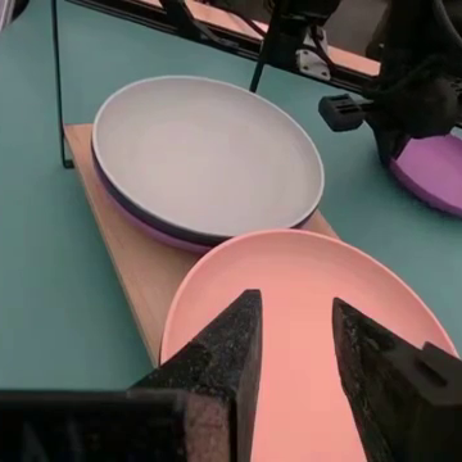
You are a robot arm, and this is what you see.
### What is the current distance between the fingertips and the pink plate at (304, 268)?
18.2 centimeters

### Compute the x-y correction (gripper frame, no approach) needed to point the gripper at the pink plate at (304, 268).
2.6 centimeters to the right, 6.9 centimeters down

